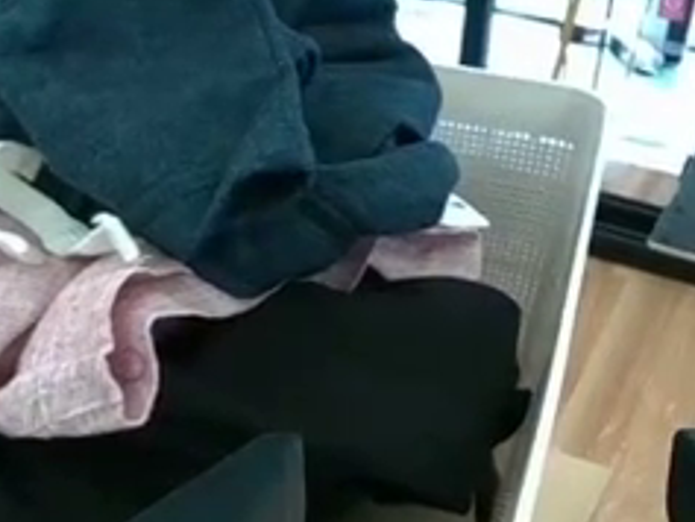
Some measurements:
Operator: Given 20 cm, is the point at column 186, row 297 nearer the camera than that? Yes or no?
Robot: no
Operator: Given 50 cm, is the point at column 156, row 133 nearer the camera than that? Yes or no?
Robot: yes
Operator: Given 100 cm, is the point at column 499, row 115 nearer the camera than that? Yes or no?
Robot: yes
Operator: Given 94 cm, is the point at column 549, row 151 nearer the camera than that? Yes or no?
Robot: yes
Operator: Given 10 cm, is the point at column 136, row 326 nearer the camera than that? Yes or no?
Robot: no
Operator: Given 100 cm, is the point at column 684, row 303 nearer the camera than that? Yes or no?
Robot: yes
